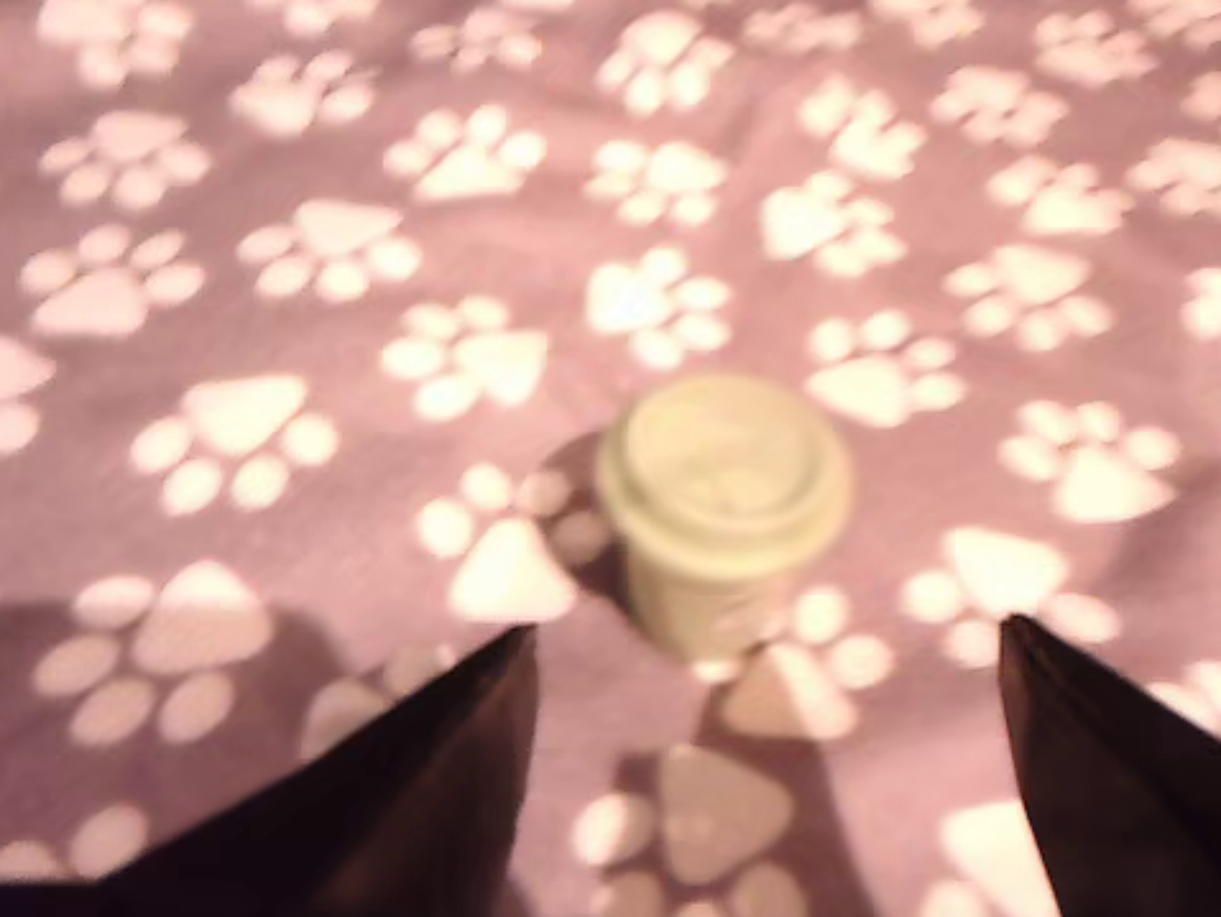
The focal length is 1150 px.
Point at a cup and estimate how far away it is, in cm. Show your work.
Location: (724, 478)
Opposite edges: (623, 542), (849, 477)
Size in pixels = sqrt((849 - 623)^2 + (542 - 477)^2) = 235 px
True size: about 3.3 cm
Depth = focal length * true size / size in pixels = 1150 * 3.3 / 235 = 16.1 cm
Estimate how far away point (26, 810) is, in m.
0.162
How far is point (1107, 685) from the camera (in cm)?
10.8
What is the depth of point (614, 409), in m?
0.219
